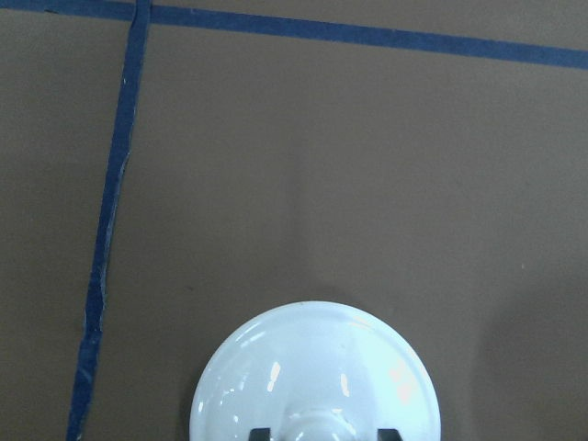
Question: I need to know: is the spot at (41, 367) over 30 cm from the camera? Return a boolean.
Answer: False

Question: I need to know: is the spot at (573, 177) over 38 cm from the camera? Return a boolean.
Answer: False

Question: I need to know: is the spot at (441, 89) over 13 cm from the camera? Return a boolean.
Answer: True

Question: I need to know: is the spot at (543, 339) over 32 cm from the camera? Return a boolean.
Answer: False

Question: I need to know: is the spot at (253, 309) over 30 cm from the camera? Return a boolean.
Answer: False

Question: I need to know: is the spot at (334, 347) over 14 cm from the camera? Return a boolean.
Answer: True

